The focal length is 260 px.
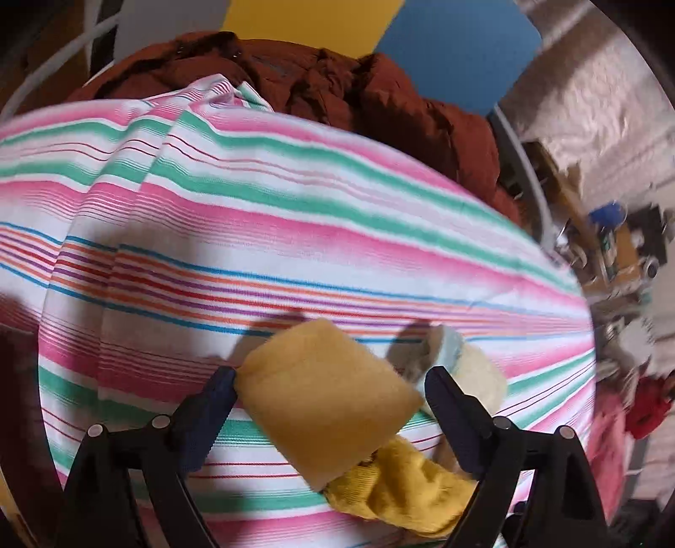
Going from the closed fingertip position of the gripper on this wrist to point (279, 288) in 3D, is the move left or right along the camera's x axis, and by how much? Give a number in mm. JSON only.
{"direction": "left", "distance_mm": 28}

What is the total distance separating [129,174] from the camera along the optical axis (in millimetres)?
113

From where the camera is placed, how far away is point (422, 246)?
188 mm

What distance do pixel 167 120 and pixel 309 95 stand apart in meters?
0.308

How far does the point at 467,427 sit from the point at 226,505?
0.414 feet

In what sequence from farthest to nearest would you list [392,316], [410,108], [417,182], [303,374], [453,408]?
[410,108]
[417,182]
[392,316]
[303,374]
[453,408]

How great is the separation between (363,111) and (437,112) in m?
0.143

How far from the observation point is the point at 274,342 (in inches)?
4.29

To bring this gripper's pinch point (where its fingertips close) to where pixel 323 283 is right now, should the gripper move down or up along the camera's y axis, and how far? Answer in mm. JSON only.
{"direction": "up", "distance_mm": 41}

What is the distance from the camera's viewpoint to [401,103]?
262 mm

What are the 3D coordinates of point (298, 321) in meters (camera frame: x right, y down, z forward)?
(-0.018, 0.015, 0.140)

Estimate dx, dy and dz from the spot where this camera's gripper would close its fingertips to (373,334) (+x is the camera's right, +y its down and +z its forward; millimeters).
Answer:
(25, -11, 25)

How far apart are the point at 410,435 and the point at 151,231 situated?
0.199m

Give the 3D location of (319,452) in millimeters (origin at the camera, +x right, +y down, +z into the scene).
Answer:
(-5, 62, 88)

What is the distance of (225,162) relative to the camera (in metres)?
0.143

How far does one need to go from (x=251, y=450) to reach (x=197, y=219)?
12.9cm

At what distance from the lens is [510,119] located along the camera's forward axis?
52.4cm

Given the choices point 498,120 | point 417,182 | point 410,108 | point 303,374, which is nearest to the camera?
point 303,374

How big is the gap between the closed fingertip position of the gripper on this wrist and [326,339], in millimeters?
22

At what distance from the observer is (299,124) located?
0.176 m

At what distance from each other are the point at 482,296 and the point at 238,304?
19.7 centimetres

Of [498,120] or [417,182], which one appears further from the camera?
[498,120]

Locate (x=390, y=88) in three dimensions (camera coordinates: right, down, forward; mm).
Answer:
(96, -340, 319)

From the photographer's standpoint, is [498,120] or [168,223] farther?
[498,120]

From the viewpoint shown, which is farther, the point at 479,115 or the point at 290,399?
the point at 479,115

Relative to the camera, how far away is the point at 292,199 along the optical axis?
0.155m

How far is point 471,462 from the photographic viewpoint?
0.205 feet
